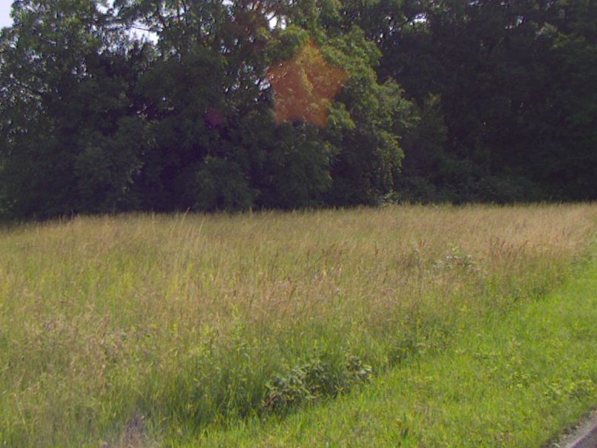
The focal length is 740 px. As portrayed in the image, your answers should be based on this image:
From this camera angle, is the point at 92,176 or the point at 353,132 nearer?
the point at 92,176

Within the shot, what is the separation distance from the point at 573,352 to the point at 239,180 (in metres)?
34.1

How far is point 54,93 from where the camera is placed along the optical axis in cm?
4313

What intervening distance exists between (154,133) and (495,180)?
3272cm

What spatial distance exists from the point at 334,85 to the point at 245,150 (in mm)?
14848

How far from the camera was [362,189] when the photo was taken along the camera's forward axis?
53449 mm

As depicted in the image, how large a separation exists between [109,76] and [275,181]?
38.7ft

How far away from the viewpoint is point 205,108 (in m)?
40.4

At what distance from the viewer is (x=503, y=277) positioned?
37.0ft

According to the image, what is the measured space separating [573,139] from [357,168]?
22.9m

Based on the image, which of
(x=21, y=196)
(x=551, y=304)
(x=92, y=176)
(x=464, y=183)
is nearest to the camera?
(x=551, y=304)

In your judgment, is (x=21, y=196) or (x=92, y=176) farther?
(x=21, y=196)

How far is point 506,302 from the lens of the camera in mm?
10718

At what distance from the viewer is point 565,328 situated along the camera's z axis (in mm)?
9179

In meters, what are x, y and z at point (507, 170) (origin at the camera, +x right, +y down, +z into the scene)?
(17.31, -4.41, 66.98)

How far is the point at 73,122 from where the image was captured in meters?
42.8

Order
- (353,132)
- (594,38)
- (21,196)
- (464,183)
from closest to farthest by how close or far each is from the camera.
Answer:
(21,196), (353,132), (464,183), (594,38)

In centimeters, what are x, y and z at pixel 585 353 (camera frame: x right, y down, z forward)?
(272, 121, 783)

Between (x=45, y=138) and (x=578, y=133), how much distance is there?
148 ft

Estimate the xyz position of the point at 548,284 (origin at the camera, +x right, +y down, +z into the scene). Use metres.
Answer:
(3.93, 0.94, 12.86)

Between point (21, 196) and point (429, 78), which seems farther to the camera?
point (429, 78)

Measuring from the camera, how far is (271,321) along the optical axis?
689 cm

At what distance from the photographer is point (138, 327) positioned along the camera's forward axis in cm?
676
